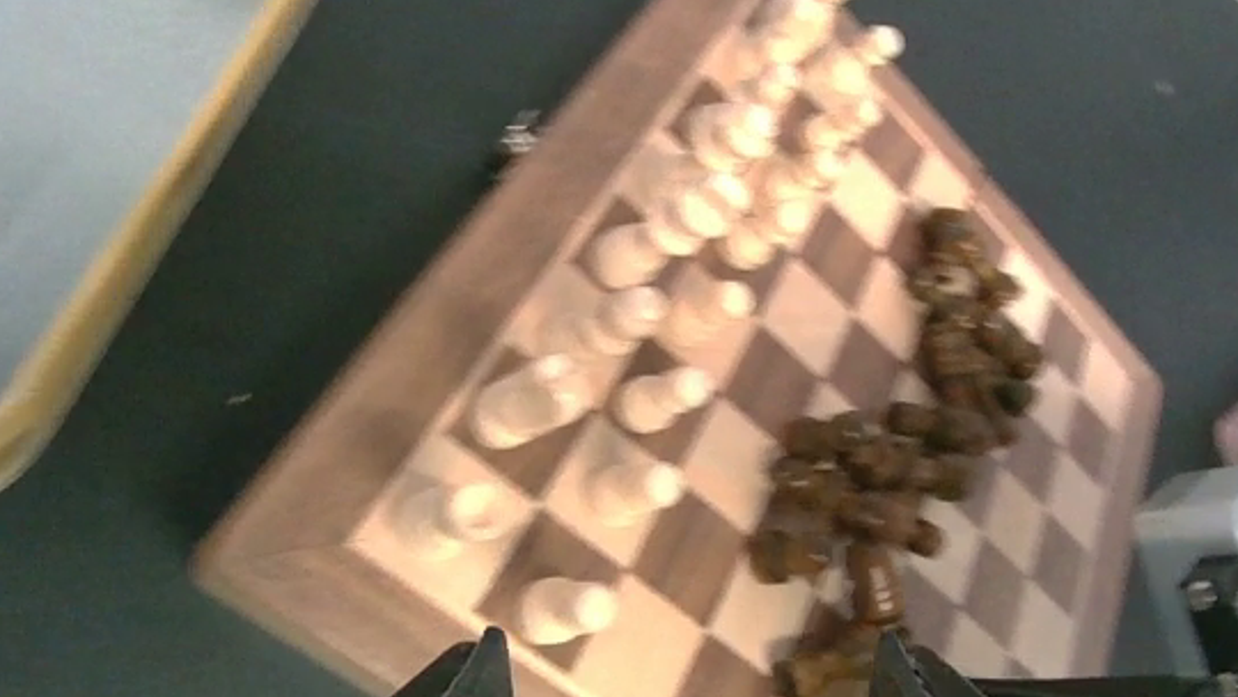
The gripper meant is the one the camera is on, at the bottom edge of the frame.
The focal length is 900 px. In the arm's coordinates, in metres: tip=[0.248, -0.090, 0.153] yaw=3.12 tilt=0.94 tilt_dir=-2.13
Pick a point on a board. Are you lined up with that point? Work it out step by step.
Board: at (1019, 597)
Going straight down, the gripper lands at: (349, 681)
Error right in the image ≈ 0.230 m
Error up in the image ≈ 0.030 m
Image right, in the arm's axes = (cos(yaw), sin(yaw)) = (cos(3.12), sin(3.12)) = (-1.000, 0.022)
Image up, in the arm's axes = (-sin(yaw), cos(yaw)) = (-0.022, -1.000)
Move = error right * image right + error up * image up = 0.230 * (-1.000, 0.022) + 0.030 * (-0.022, -1.000) = (-0.231, -0.025) m
Goal = tip + move = (0.248, -0.090) + (-0.231, -0.025) = (0.017, -0.115) m
Distance to move = sqrt((-0.231)^2 + (-0.025)^2) = 0.232 m
Lined up (within 0.02 m)? 0.232 >= 0.02, so no
